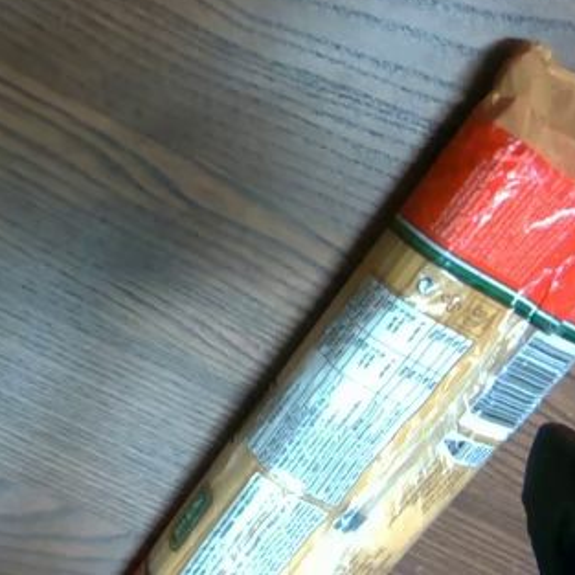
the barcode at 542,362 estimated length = 37 millimeters.
